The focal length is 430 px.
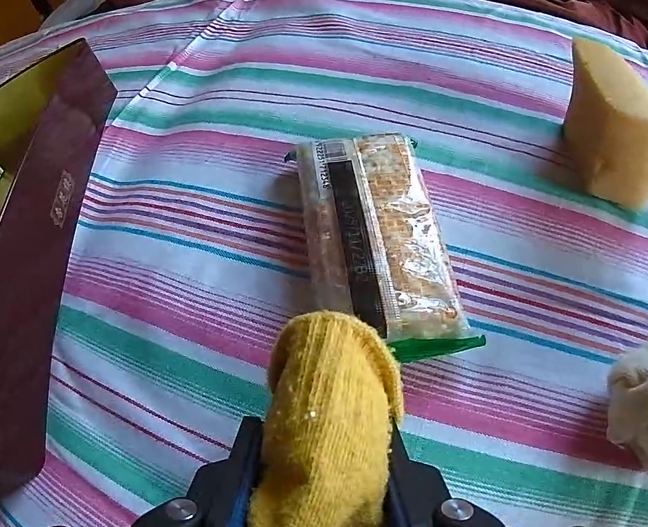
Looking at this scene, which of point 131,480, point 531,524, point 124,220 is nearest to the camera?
point 531,524

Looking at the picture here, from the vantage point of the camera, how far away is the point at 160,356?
6.18 inches

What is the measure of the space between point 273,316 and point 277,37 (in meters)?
0.221

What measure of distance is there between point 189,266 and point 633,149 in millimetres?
203

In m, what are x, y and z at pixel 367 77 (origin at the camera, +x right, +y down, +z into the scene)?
(0.026, -0.113, 0.238)

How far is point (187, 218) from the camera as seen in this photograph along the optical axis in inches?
7.60

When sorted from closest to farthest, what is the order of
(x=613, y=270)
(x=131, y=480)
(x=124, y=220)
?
(x=131, y=480) < (x=613, y=270) < (x=124, y=220)

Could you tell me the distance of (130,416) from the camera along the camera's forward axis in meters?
0.144

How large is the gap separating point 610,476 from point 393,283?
109 millimetres

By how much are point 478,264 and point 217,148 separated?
0.145 metres

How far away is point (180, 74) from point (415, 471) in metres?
0.294

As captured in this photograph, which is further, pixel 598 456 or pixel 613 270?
pixel 613 270

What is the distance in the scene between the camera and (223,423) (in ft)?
0.462

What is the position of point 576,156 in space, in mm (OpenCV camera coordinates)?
(128, -58, 185)

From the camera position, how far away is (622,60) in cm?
15.7

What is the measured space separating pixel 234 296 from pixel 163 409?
5.4 centimetres

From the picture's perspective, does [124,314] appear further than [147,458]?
Yes

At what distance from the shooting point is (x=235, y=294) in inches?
6.65

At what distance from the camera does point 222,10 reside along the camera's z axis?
0.325m

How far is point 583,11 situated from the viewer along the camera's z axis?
11.41 inches

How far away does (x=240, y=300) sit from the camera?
6.58 inches

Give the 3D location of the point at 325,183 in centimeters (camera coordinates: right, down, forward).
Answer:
(0.0, -3.2, 16.9)

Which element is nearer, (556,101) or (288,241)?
(288,241)
